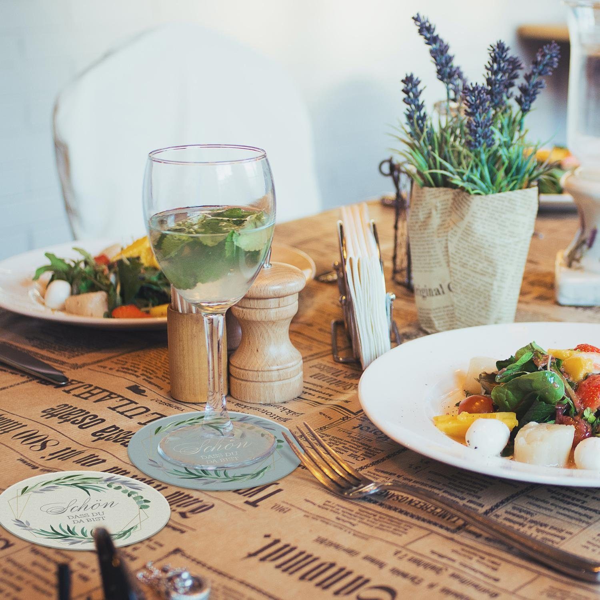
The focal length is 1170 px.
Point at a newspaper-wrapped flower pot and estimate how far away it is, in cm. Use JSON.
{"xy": [469, 255], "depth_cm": 88.7}
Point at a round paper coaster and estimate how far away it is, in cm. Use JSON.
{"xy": [216, 476], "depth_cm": 67.6}
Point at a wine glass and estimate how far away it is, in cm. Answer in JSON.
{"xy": [211, 272], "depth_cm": 67.7}
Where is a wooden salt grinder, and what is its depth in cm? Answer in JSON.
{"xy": [267, 339], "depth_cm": 77.8}
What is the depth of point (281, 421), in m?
0.753
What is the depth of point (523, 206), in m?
0.876
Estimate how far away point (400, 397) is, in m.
0.741
